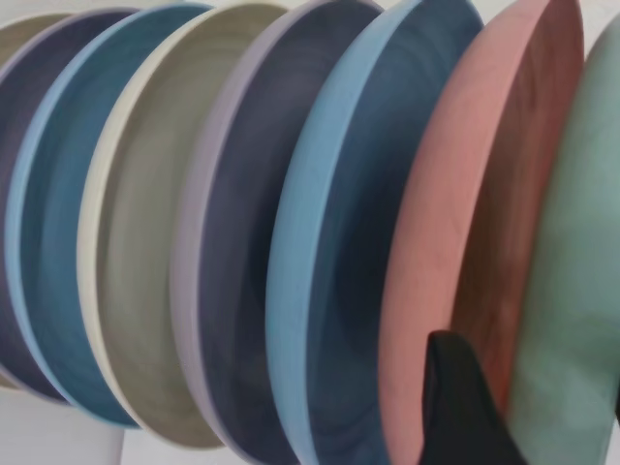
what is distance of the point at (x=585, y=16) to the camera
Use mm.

318mm

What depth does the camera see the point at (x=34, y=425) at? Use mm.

479mm

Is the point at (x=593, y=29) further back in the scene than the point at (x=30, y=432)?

No

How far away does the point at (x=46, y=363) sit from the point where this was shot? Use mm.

231mm

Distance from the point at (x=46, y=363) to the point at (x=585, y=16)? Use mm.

310mm

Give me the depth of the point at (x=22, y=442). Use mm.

481mm

